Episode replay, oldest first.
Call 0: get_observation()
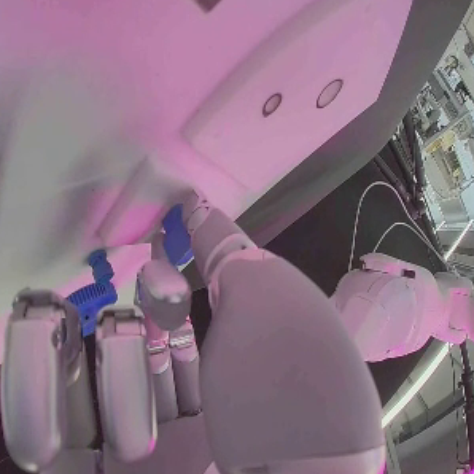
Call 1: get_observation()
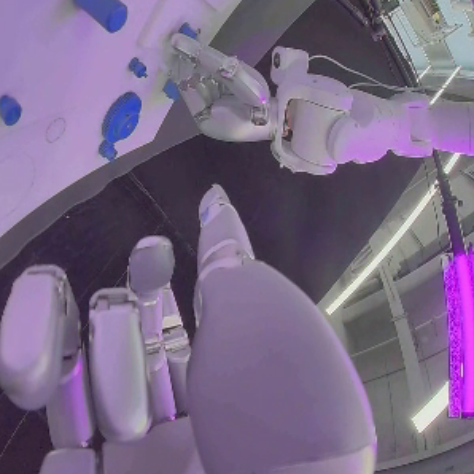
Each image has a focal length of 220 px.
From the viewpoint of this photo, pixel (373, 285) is 105.7 inches away.
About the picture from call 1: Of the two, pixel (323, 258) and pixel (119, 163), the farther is pixel (323, 258).
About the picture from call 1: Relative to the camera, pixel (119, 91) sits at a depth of 8.3 inches.
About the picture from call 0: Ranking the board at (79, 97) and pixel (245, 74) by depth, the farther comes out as pixel (245, 74).
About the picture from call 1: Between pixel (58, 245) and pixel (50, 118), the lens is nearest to pixel (50, 118).
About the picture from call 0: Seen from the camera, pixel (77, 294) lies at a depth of 5.2 inches.
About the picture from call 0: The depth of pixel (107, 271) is 4.7 inches.
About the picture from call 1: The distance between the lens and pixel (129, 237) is 30.1 inches.
